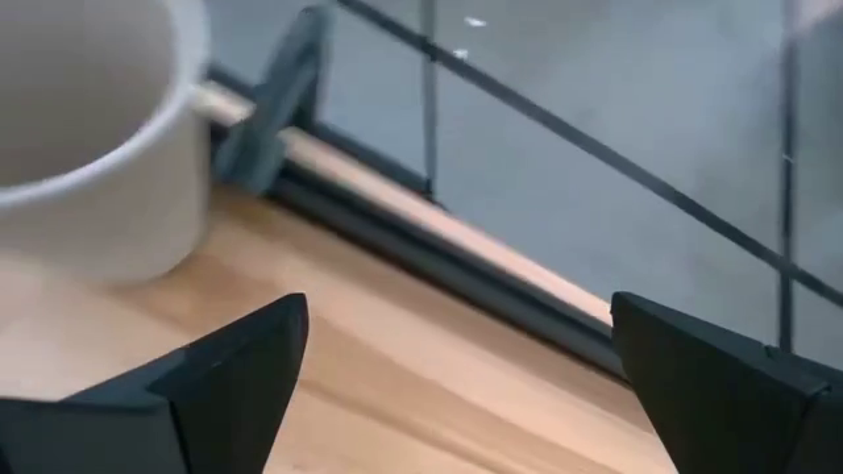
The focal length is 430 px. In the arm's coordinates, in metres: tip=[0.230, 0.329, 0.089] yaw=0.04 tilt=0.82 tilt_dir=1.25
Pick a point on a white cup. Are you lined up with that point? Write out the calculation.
White cup: pixel (103, 140)
Going straight down, the gripper lands at: (371, 362)
Gap right in the picture ≈ -0.127 m
Gap up in the picture ≈ 0.087 m
Picture right, in the arm's axes = (cos(yaw), sin(yaw)) = (cos(0.04), sin(0.04)) = (0.999, 0.040)
Picture up, in the arm's axes = (-sin(yaw), cos(yaw)) = (-0.040, 0.999)
Move = gap right × picture right + gap up × picture up = -0.127 × (0.999, 0.040) + 0.087 × (-0.040, 0.999) = (-0.130, 0.082) m
Target = tip + move = (0.230, 0.329) + (-0.130, 0.082) = (0.100, 0.411) m
Length of the move = √((-0.130)² + 0.082²) = 0.154 m
Lined up (within 0.02 m)? 0.154 ≥ 0.02, so no
